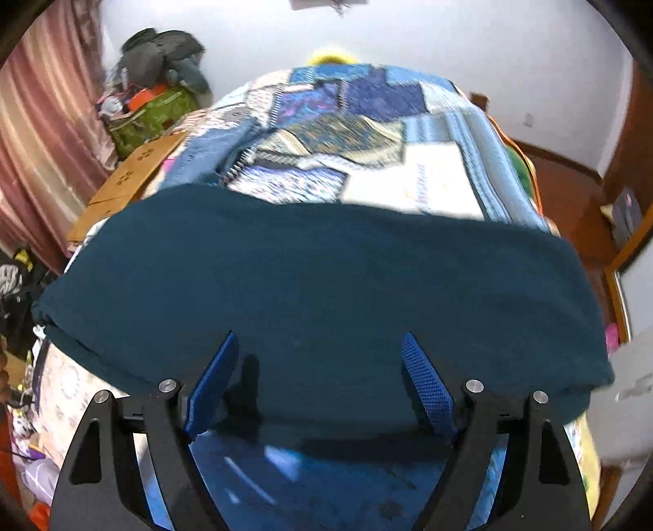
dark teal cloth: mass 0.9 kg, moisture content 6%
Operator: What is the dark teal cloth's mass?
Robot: The dark teal cloth's mass is 0.9 kg.
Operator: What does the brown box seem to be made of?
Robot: Cardboard
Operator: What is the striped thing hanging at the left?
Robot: A curtain
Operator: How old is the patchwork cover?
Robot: Can't tell from the photo
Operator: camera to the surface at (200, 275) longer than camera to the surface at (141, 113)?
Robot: No
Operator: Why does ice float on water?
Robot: Ice floats because it is less dense than liquid water.
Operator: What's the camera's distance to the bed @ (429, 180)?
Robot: Roughly 0.287 m
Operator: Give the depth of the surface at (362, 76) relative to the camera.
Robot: Roughly 0.565 m
